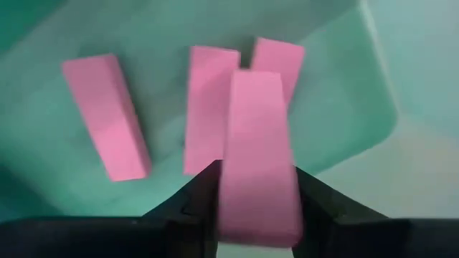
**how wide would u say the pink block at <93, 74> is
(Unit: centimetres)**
I'd estimate 2.6 centimetres.

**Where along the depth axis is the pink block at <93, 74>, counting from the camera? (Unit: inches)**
4.5 inches, roughly.

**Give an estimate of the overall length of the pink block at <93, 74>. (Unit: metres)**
About 0.072 metres.

